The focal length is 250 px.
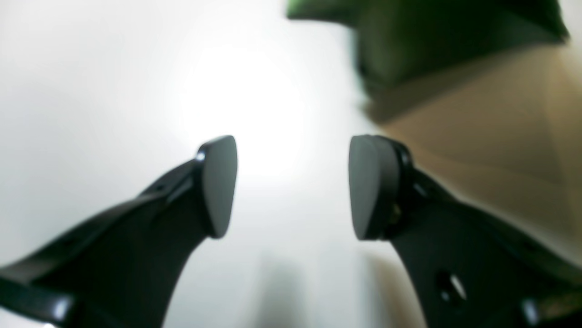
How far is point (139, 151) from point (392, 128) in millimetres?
195

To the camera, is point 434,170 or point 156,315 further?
point 434,170

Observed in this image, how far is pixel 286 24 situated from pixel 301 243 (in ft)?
0.67

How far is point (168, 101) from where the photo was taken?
0.679ft

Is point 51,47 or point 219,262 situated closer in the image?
point 219,262

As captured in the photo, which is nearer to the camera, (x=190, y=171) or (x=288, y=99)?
(x=190, y=171)

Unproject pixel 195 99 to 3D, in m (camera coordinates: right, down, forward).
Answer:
(-0.084, -0.056, 0.207)

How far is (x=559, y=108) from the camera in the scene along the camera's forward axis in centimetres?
18.9

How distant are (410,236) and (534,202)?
0.481 ft

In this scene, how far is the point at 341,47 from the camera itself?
222 millimetres

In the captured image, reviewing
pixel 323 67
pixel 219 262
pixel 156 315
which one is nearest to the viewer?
pixel 156 315

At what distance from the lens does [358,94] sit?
7.95 inches

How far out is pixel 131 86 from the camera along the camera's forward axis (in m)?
0.22

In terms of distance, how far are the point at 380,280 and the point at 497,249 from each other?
107mm

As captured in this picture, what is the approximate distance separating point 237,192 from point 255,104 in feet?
0.25

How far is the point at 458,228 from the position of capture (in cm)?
6.3

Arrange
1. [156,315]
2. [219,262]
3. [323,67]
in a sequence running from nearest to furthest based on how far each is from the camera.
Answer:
[156,315]
[219,262]
[323,67]

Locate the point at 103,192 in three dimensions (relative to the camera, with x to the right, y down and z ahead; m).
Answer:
(-0.138, 0.019, 0.176)

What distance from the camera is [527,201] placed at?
16.3 cm

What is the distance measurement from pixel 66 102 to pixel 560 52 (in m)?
0.43

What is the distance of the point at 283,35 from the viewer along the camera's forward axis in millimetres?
232

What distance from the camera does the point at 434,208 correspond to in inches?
2.75

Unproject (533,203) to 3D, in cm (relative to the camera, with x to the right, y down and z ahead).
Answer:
(15.8, 2.4, 16.2)
